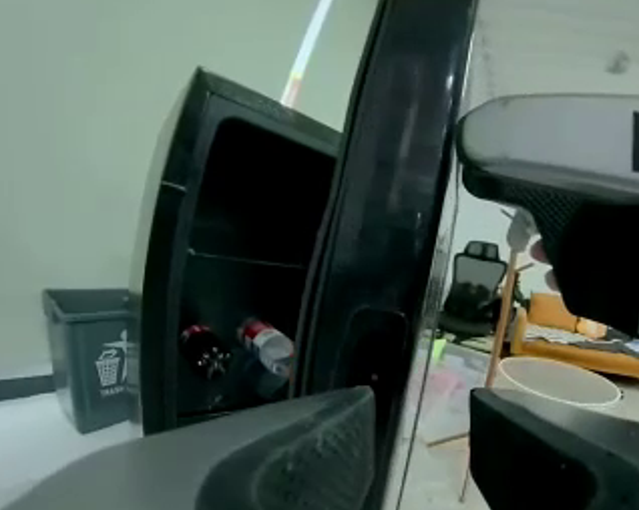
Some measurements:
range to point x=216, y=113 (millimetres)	275
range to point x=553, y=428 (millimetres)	52
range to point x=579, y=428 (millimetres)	48
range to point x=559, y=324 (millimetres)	2360
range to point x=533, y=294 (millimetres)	2622
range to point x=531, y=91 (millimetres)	2421
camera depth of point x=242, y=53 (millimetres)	895
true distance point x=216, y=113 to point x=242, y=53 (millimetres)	818
